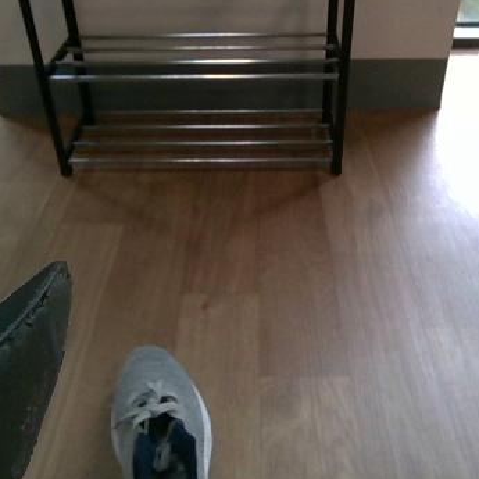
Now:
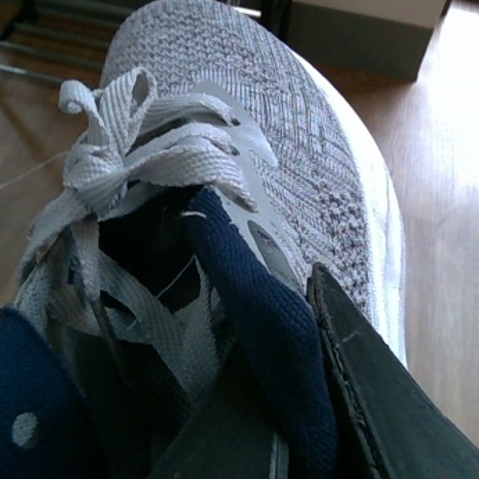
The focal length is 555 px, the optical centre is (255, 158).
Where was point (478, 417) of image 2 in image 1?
[469, 433]
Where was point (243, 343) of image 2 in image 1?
on the gripper
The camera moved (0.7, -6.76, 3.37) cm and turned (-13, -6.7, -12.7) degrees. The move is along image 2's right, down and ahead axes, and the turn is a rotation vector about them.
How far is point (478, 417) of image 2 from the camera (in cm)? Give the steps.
Match in image 1: (469, 433)
Lens distortion: small
With the camera's turn undone = (469, 433) rotated by (13, 6.7, 12.7) degrees = (473, 343)
Disparity in y = 343 - 417 = -74 px
Pixels from centre = 343 - 158 = 185 px
Depth = (focal length × move down - pixels from centre × move ahead) / disparity = (555 × (-6.76) - 185 × 3.37) / (-74) = (-3751.8 - 623.45) / (-74) = -4375.25 / (-74) = 59.1 cm
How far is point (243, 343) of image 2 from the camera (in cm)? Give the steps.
Match in image 1: it moves with the camera, so can't triangulate
Depth ≈ 7.2 cm
